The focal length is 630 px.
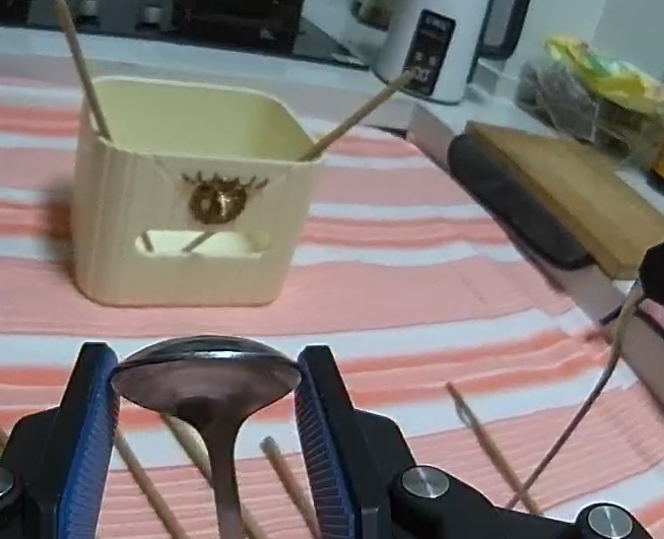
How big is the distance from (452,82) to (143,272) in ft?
2.03

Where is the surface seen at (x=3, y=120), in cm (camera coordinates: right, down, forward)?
(-34.0, -15.4, 57.7)

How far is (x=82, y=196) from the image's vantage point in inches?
15.86

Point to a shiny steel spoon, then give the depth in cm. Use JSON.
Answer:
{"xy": [209, 391], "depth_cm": 11.1}

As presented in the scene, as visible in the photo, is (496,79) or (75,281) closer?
(75,281)

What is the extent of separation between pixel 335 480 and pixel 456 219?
24.74 inches

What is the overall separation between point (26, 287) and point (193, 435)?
16.5 cm

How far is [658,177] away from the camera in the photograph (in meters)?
0.90

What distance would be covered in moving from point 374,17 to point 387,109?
50.3 centimetres

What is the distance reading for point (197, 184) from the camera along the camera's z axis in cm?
38.8

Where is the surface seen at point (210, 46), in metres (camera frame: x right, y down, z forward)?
(-0.160, -0.305, 0.808)

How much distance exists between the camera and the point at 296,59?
0.87 meters

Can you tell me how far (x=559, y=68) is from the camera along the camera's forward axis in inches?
37.80

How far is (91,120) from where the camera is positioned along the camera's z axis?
14.93 inches

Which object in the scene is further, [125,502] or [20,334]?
[20,334]

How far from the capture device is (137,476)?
31.8cm

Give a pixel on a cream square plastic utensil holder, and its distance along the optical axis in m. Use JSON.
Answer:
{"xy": [199, 203], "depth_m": 0.397}

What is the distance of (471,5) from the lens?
814 mm

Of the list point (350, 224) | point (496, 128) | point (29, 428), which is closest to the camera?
point (29, 428)
